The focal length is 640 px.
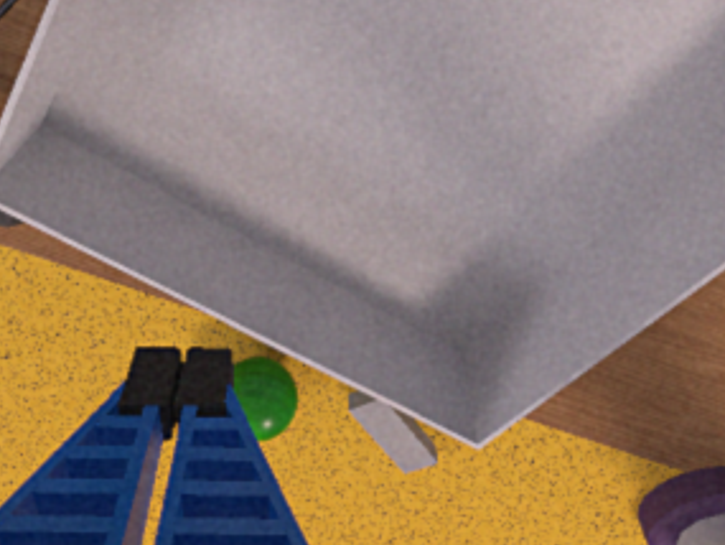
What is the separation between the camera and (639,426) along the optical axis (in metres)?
0.397

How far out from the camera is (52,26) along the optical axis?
187 millimetres

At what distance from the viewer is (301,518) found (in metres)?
0.462

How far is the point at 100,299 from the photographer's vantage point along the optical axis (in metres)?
0.334

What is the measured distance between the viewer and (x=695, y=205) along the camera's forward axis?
266 mm

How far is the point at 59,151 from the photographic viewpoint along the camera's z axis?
26.0 centimetres

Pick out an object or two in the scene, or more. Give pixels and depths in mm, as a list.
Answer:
- bin (405, 80): 255 mm
- ball (265, 396): 330 mm
